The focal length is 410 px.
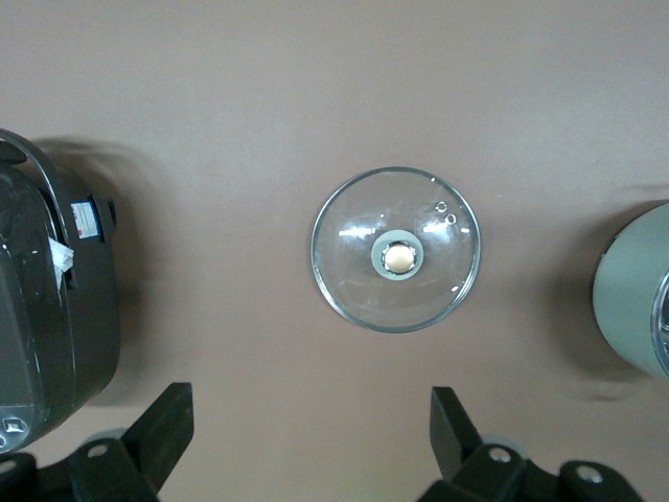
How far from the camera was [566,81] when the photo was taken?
1.757 ft

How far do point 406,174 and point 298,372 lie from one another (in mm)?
339

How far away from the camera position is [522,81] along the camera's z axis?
538 millimetres

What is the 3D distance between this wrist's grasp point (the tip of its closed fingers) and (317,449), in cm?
54.2

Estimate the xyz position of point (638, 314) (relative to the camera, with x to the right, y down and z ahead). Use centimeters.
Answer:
(35.3, 6.9, 47.2)

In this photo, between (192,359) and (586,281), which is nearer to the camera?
(586,281)

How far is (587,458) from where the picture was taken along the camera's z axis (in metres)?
0.62

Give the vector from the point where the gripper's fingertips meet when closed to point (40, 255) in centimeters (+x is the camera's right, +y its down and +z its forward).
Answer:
(-32.4, -6.2, 28.7)

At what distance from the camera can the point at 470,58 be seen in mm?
536

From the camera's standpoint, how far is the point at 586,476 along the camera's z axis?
95mm

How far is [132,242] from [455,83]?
1.688 ft

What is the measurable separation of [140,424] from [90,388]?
50.8 centimetres

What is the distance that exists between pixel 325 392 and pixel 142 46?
0.57 m

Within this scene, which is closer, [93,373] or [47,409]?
[47,409]

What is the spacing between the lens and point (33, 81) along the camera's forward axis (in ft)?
1.87

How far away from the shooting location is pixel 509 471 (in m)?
0.10

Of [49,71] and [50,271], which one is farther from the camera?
[49,71]

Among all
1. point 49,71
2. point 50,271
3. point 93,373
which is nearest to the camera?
point 50,271

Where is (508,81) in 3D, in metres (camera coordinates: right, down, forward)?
(0.229, -0.234, 0.539)

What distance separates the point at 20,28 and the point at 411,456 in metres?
0.84

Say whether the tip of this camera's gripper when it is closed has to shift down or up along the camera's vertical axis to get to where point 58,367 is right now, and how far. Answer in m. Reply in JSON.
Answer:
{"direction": "down", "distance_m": 0.069}

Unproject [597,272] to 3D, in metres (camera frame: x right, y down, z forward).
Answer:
(0.359, 0.023, 0.556)

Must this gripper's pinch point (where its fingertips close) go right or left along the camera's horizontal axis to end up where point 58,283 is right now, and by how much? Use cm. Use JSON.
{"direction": "left", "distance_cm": 31.2}

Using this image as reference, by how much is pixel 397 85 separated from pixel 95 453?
1.786 ft

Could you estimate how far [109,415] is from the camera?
25.76 inches

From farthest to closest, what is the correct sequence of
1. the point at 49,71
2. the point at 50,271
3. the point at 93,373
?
the point at 49,71, the point at 93,373, the point at 50,271

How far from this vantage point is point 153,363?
63.5 cm
